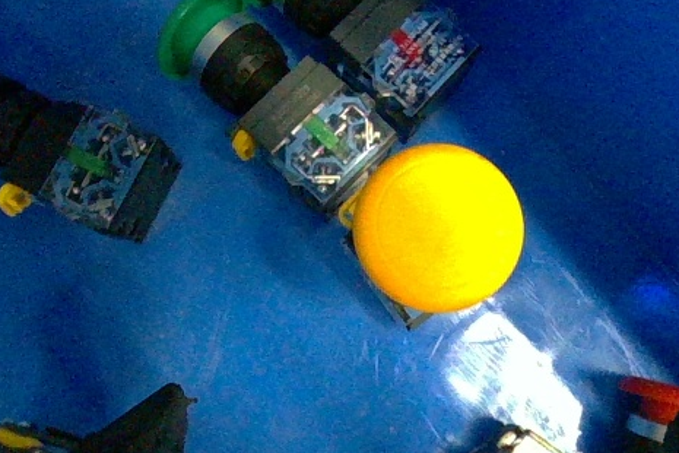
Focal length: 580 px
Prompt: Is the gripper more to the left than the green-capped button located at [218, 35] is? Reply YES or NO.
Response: NO.

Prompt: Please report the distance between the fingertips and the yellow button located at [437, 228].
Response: 41 millimeters.

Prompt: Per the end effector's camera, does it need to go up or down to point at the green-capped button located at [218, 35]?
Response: Up.

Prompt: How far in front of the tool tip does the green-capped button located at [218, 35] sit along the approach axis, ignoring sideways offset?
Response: 117 millimeters.

